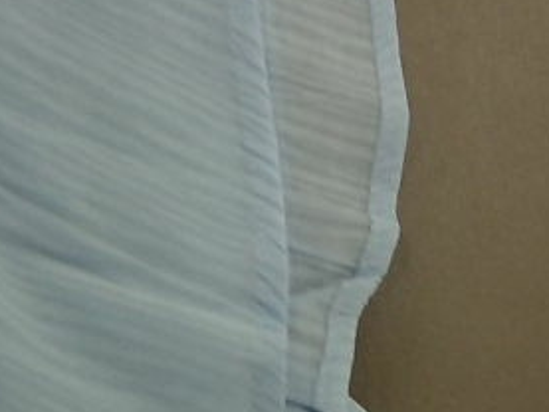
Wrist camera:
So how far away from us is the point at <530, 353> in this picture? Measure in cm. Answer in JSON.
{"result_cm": 25.9}
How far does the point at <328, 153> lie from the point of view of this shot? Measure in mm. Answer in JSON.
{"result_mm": 261}
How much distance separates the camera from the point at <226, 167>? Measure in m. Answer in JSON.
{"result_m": 0.253}
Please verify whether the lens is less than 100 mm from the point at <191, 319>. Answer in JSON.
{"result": false}
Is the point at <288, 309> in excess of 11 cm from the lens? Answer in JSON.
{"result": true}
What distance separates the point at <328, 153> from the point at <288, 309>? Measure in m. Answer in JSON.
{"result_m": 0.047}
